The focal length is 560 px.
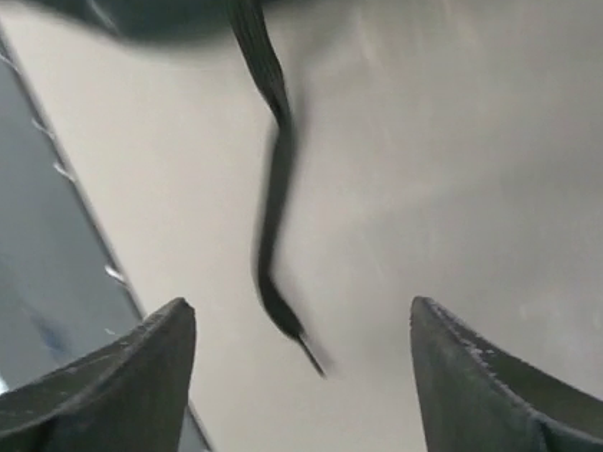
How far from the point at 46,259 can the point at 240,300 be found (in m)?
0.106

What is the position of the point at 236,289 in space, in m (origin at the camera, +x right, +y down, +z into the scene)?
(-0.029, 0.028, 0.250)

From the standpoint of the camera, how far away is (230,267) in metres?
0.248

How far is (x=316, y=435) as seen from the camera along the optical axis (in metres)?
0.257

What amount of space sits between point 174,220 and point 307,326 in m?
0.075

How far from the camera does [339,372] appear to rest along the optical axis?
0.243 metres

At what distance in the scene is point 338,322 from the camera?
23.6cm

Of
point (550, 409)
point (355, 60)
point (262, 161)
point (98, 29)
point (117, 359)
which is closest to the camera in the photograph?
point (550, 409)

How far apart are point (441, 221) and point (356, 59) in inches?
2.62

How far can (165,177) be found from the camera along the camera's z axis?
0.246 m

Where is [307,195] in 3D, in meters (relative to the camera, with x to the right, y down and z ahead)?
(0.003, -0.012, 0.225)

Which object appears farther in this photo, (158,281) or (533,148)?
(158,281)

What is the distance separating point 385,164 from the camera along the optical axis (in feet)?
0.687

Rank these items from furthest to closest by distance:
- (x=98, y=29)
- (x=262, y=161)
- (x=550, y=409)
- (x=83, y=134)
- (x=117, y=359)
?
(x=83, y=134) → (x=262, y=161) → (x=98, y=29) → (x=117, y=359) → (x=550, y=409)

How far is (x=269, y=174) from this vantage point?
0.748 ft

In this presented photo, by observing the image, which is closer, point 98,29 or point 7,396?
point 7,396

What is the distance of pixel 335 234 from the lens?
225 millimetres

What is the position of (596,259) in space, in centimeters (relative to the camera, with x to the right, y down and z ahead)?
(10.2, 1.1, 19.1)

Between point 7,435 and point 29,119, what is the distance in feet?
0.761

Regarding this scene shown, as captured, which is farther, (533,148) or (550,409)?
(533,148)

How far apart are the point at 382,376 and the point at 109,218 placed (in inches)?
5.64

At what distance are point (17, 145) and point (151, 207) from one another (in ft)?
0.245

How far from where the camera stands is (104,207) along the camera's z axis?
26.3cm
